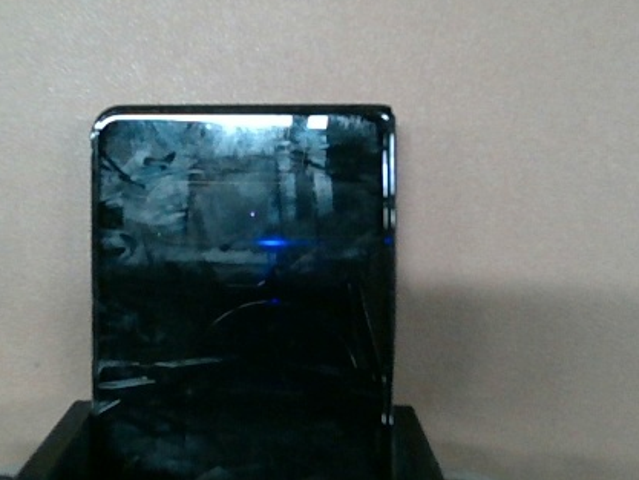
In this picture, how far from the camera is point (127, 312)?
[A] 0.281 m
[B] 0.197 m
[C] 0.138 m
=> C
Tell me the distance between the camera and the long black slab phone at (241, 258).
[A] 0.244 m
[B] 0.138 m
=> B
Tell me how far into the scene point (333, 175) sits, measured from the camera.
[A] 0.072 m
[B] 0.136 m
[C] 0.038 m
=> B
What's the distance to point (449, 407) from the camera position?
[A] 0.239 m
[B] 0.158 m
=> B
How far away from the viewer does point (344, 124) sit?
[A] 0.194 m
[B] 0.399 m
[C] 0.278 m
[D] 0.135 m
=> D
